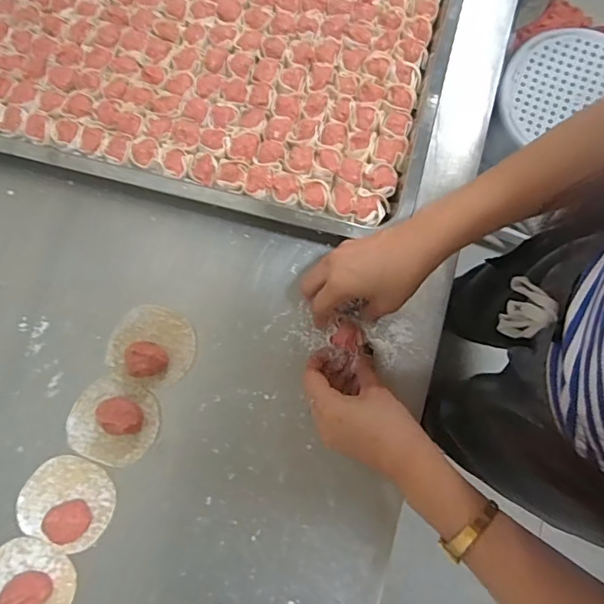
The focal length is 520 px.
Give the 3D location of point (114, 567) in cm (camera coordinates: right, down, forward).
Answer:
(-16.7, 23.5, 48.8)

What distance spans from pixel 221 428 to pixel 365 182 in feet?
0.887

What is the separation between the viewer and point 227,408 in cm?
50.1

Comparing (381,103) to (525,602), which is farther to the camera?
(381,103)

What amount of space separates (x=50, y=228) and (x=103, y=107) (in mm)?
136

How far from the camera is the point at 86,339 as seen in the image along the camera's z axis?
0.518m

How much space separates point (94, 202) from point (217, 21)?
23.2 centimetres

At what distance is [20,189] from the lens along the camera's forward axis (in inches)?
21.56

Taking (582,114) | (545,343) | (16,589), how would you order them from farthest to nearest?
(16,589) > (545,343) > (582,114)

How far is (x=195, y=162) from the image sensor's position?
1.657ft

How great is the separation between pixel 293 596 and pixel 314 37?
1.751 feet

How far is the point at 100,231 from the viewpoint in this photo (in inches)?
20.95

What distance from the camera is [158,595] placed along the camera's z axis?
48.3 cm

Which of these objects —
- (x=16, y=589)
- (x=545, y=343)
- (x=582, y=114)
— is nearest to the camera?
(x=582, y=114)

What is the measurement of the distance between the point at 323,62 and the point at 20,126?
0.318m

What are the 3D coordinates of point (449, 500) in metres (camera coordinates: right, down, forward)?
(0.108, 0.143, 0.387)

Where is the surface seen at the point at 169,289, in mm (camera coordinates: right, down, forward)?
(-132, -15, 518)

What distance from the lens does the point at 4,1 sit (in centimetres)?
54.4

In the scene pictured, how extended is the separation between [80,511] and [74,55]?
17.88 inches

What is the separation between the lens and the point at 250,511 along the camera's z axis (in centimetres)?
48.7

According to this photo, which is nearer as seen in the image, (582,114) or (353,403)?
(582,114)

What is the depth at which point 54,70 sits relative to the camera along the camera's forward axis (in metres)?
0.532

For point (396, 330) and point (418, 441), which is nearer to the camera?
point (418, 441)
